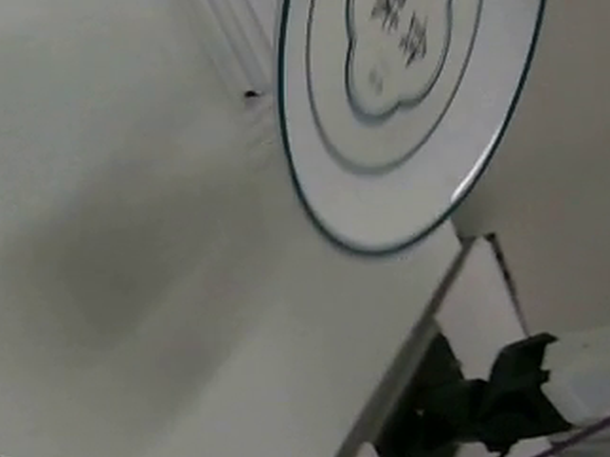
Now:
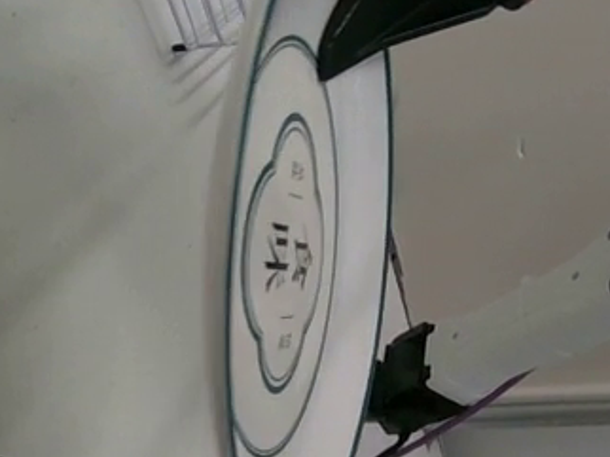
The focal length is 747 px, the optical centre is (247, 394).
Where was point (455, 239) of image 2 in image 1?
[569, 250]
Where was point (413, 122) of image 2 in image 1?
[512, 135]
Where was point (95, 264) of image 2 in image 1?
[171, 299]
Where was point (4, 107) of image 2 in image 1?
[77, 165]
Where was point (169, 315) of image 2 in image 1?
[250, 343]
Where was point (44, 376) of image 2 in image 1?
[122, 404]
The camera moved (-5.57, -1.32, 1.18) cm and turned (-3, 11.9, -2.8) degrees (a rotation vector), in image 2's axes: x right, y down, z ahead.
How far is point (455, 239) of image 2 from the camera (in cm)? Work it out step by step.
In image 1: (569, 250)
Lens distortion: small
Corrected for the turn = (569, 250) rotated by (3, -11.9, 2.8) degrees = (407, 231)
Parallax in x = 407 − 455 = -48 px
Pixels from centre = 407 − 247 = 160 px
Depth = (focal length × move right − pixels from centre × move ahead) ÷ parallax = (747 × (-5.57) − 160 × 1.18) ÷ (-48) = (-4160.79 − 188.8) ÷ (-48) = -4349.59 ÷ (-48) = 90.6 cm
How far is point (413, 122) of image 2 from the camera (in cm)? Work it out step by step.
In image 1: (512, 135)
Lens distortion: small
Corrected for the turn = (512, 135) rotated by (3, -11.9, 2.8) degrees = (363, 114)
Parallax in x = 363 − 413 = -50 px
Pixels from centre = 363 − 247 = 116 px
Depth = (focal length × move right − pixels from centre × move ahead) ÷ parallax = (747 × (-5.57) − 116 × 1.18) ÷ (-50) = (-4160.79 − 136.88) ÷ (-50) = -4297.67 ÷ (-50) = 86.0 cm
